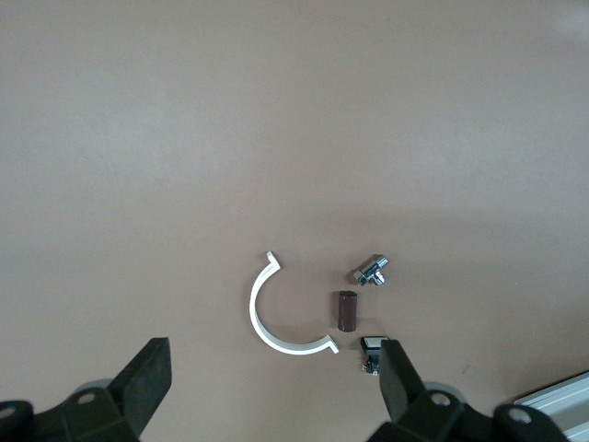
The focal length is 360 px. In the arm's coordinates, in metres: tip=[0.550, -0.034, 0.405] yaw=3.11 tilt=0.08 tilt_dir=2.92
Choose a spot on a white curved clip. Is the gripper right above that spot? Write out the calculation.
White curved clip: at (326, 343)
Where the gripper would land: (271, 238)
Offset right in the image: about 0.086 m
Offset up in the image: about -0.175 m
Image right, in the arm's axes = (cos(yaw), sin(yaw)) = (cos(3.11), sin(3.11)) = (-1.000, 0.032)
Image up, in the arm's axes = (-sin(yaw), cos(yaw)) = (-0.032, -1.000)
Move = offset right * image right + offset up * image up = 0.086 * (-1.000, 0.032) + (-0.175) * (-0.032, -1.000) = (-0.080, 0.178) m
Goal = tip + move = (0.550, -0.034) + (-0.080, 0.178) = (0.470, 0.144) m
Length of the move = sqrt((-0.080)^2 + 0.178^2) = 0.195 m
Lined up (within 0.02 m)? 0.195 >= 0.02, so no
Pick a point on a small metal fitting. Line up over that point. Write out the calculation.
Small metal fitting: at (369, 273)
Where the gripper would land: (271, 238)
Offset right in the image: about 0.156 m
Offset up in the image: about -0.060 m
Image right, in the arm's axes = (cos(yaw), sin(yaw)) = (cos(3.11), sin(3.11)) = (-1.000, 0.032)
Image up, in the arm's axes = (-sin(yaw), cos(yaw)) = (-0.032, -1.000)
Move = offset right * image right + offset up * image up = 0.156 * (-1.000, 0.032) + (-0.060) * (-0.032, -1.000) = (-0.154, 0.065) m
Goal = tip + move = (0.550, -0.034) + (-0.154, 0.065) = (0.396, 0.031) m
Length of the move = sqrt((-0.154)^2 + 0.065^2) = 0.167 m
Lined up before the move (within 0.02 m)? 0.167 >= 0.02, so no
